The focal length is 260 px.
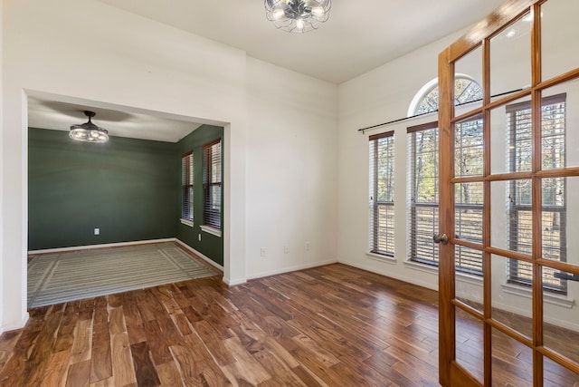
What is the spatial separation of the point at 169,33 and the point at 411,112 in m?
3.14

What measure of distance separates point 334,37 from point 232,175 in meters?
2.11

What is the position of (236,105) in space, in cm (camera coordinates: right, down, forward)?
(-70, -116, 349)

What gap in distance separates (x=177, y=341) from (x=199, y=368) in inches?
18.0

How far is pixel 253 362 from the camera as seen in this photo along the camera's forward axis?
1903 millimetres

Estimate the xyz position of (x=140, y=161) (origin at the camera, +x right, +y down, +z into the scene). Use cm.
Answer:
(-367, -78, 649)

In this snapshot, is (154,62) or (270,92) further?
(270,92)

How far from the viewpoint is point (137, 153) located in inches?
255

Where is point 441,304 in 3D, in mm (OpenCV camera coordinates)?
(959, 700, 1656)

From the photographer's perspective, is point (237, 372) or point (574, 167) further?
point (237, 372)

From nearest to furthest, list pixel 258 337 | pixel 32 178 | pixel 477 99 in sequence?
1. pixel 477 99
2. pixel 258 337
3. pixel 32 178

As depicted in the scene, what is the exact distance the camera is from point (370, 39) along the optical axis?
3227mm

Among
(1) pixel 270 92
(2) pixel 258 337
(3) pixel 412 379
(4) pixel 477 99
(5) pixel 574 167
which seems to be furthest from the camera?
(1) pixel 270 92

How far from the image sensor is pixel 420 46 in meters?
3.40

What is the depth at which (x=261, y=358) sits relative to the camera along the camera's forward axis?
194cm

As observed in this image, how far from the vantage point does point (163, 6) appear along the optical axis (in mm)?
2684

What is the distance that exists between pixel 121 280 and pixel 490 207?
14.1 feet

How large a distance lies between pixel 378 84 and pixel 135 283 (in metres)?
4.48

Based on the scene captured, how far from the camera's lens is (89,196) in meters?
5.93

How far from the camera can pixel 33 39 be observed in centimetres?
238

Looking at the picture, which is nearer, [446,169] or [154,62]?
[446,169]

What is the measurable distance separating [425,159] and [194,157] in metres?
4.45

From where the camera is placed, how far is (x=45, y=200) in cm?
554
